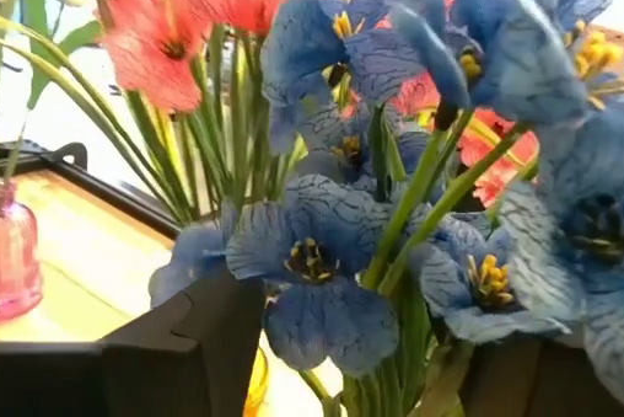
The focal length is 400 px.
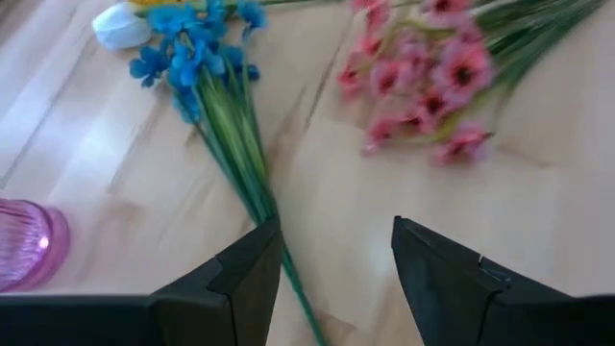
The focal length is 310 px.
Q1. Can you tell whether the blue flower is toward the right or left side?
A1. Left

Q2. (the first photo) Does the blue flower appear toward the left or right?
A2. Right

